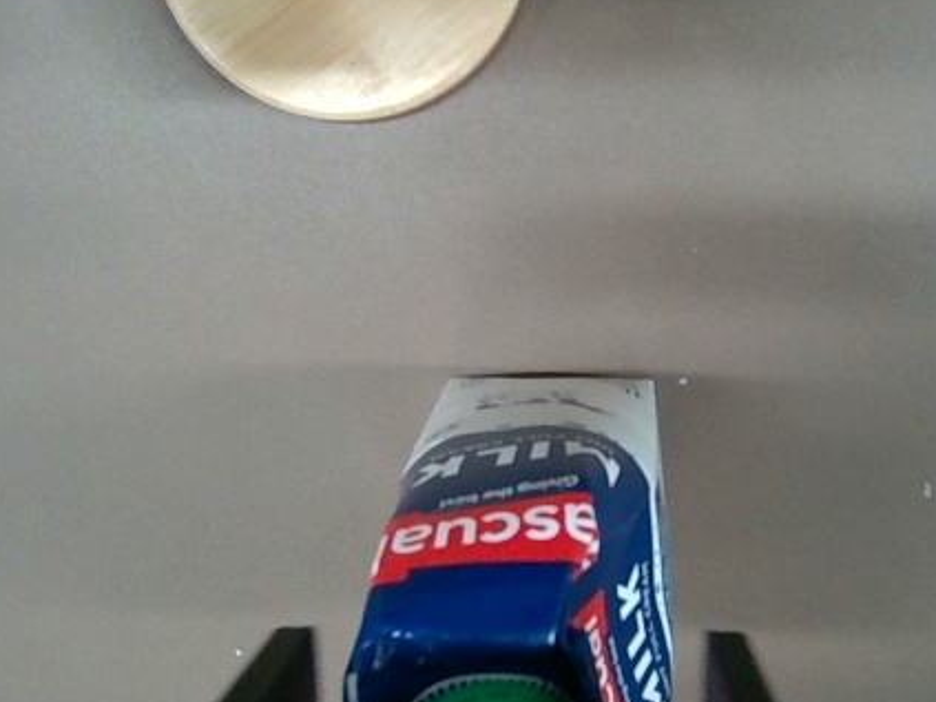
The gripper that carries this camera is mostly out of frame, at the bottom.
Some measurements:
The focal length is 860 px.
For the fingers to point straight at the milk at <523, 561>, how much horizontal and vertical travel is needed?
=> About 0.004 m right and 0.032 m up.
What's the distance to the milk at <523, 561> from the camera position?
=> That's 0.145 m.
